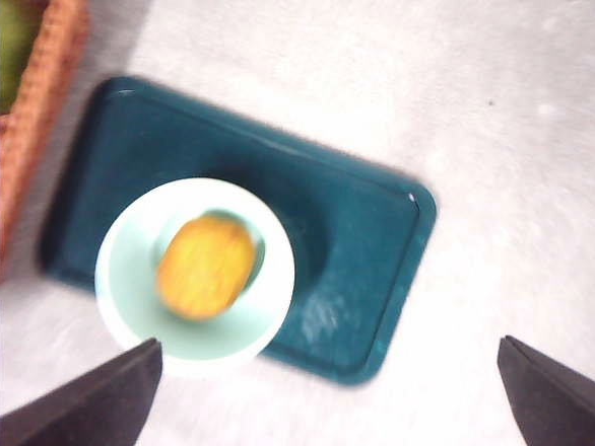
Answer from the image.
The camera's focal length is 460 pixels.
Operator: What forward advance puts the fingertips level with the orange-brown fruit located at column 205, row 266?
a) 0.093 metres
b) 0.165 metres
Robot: b
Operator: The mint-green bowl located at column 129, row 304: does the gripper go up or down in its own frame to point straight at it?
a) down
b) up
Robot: a
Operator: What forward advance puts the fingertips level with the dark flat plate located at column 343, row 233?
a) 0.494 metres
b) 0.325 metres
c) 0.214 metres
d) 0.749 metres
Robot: c
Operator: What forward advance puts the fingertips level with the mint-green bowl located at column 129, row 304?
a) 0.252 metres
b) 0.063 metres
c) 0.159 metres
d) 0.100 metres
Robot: c
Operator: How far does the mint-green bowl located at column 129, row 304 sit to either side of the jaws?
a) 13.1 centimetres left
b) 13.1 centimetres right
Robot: a
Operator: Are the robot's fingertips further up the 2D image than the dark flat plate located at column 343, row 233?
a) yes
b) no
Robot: b
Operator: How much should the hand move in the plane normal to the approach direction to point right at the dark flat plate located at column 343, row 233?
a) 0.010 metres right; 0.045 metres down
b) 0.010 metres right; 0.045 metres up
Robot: a
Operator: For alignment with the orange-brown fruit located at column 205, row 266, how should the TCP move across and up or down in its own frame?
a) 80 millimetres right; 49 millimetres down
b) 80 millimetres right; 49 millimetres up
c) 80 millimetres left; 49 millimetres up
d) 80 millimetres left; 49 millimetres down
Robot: d
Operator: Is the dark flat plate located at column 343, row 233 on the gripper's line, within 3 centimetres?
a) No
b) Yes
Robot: a
